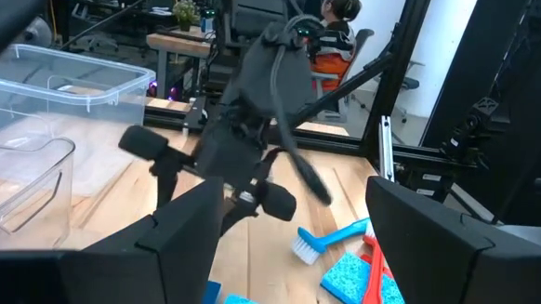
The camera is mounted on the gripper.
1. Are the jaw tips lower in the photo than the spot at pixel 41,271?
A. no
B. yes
A. no
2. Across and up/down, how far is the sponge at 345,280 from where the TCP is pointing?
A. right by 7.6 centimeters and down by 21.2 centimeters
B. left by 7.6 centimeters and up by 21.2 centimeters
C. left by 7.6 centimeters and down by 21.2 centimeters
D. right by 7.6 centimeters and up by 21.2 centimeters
A. right by 7.6 centimeters and down by 21.2 centimeters
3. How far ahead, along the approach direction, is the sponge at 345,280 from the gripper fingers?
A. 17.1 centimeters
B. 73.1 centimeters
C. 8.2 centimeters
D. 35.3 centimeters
A. 17.1 centimeters
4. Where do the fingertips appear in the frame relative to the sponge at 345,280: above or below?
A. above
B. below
A. above
